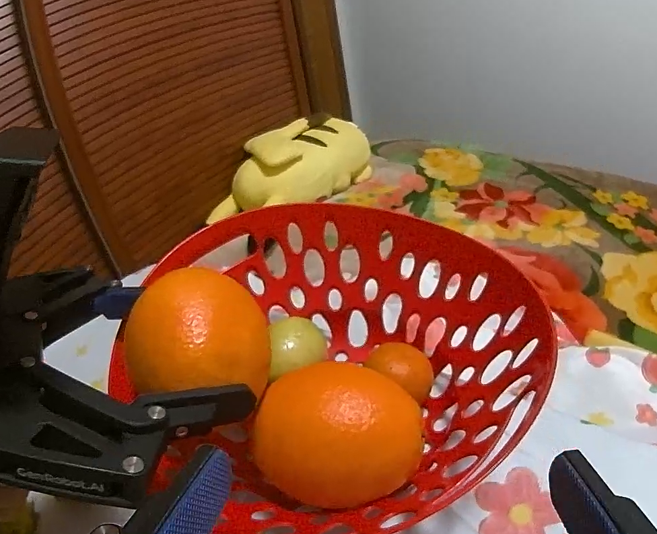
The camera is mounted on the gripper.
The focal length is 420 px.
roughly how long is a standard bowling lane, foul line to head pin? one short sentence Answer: It's 60 feet, or about 18.3 metres.
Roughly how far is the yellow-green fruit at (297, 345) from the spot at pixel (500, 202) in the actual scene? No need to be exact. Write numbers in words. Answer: eighty-eight centimetres
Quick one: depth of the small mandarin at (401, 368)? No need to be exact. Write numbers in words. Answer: twenty-four centimetres
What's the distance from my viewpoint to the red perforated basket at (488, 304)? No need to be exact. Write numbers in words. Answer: twenty-three centimetres
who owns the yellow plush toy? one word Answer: Unknown
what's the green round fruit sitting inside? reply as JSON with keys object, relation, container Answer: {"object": "green round fruit", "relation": "in", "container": "red basket"}
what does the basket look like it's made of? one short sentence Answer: It looks like it's made of plastic.
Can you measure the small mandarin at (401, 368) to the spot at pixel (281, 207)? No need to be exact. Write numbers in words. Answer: fifteen centimetres
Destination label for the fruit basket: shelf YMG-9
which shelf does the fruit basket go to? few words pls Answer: Shelf YMG-9
